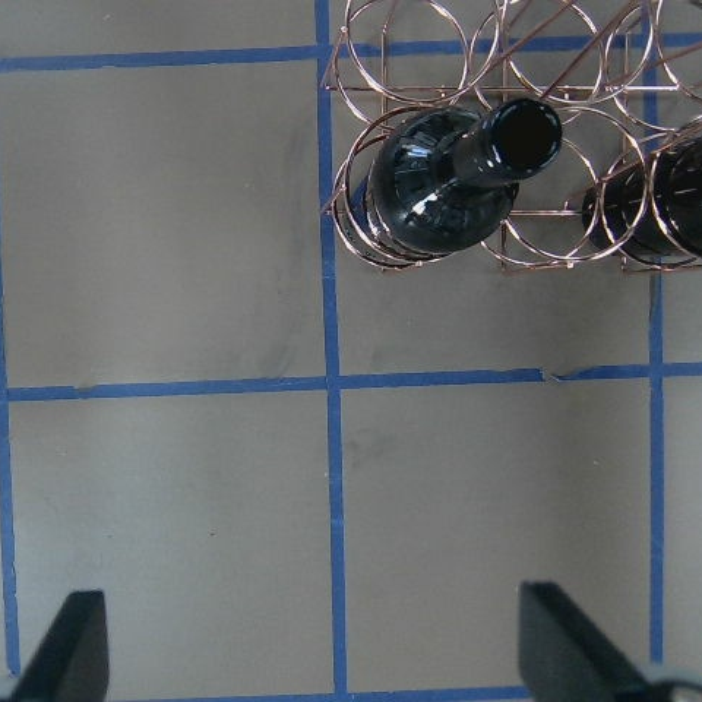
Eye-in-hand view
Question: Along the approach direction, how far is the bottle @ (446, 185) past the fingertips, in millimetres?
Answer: ~154 millimetres.

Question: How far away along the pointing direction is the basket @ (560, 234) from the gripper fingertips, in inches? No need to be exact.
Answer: ~13 inches.

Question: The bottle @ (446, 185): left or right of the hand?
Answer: Right.

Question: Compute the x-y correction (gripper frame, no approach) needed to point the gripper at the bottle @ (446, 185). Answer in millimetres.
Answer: 72 millimetres to the right; 119 millimetres up.

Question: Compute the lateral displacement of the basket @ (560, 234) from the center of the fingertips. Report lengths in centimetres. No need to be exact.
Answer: 21 centimetres to the right.

